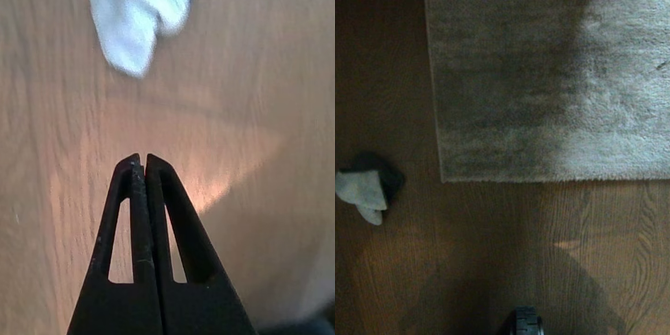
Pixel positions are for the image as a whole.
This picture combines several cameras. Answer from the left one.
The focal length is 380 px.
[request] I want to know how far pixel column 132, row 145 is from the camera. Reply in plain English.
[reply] Somewhere near 45.7 centimetres.
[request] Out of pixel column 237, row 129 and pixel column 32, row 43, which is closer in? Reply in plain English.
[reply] The closer one is pixel column 32, row 43.
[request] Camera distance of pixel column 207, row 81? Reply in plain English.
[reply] Looks like 43.0 centimetres.
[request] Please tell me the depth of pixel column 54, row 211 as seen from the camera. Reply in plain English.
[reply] Around 48.9 centimetres.
